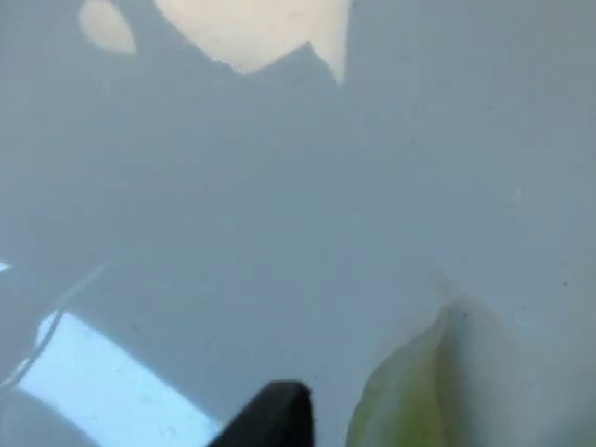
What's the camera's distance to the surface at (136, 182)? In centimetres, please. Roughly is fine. 20
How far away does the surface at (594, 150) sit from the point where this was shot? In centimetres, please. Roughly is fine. 17
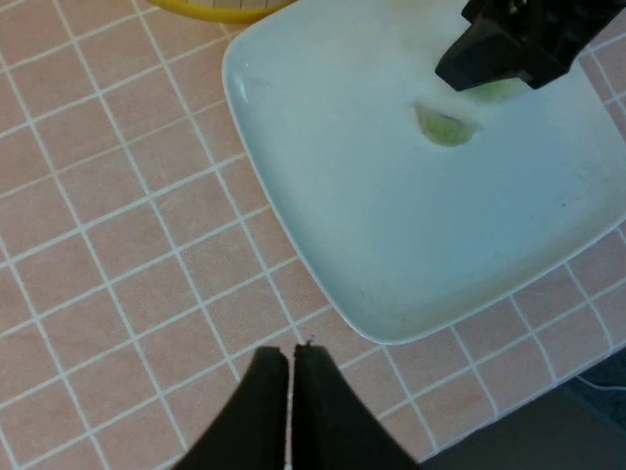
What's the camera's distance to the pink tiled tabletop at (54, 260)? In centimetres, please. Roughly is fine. 37
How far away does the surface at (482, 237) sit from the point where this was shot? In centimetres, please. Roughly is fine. 41
